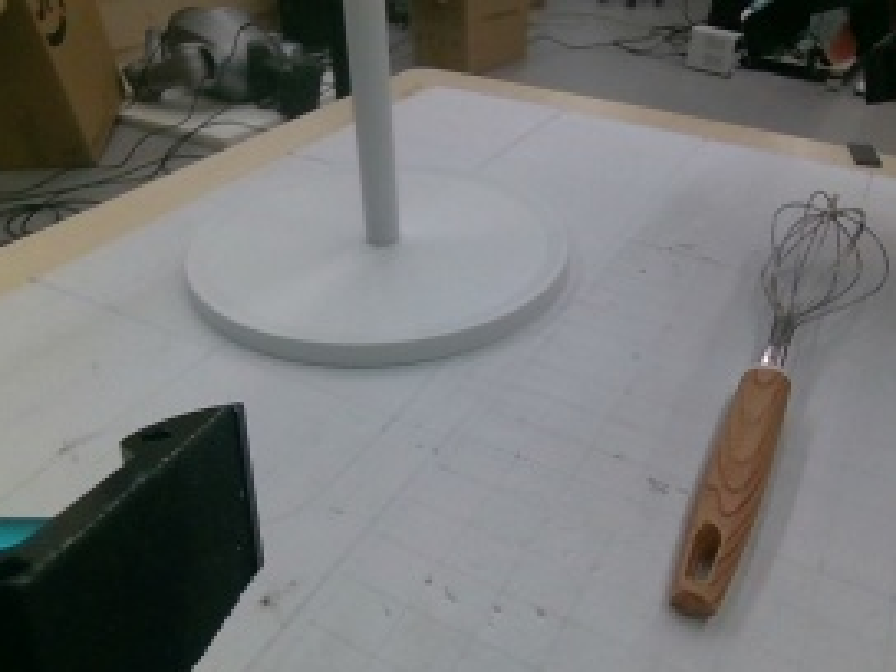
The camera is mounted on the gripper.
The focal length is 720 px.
In the real world, how wide is the wooden handle located at <732, 485>?
A) 2 centimetres B) 9 centimetres C) 6 centimetres D) 4 centimetres

A

Hey, which is nearer the camera, the wooden handle located at <732, 485> or the whisk located at <825, 271>?
A) the wooden handle B) the whisk

A

Find the real distance, not the image one, between the white stand located at <334, 291> and the wooden handle located at <732, 485>.
A) 22 centimetres B) 11 centimetres

A

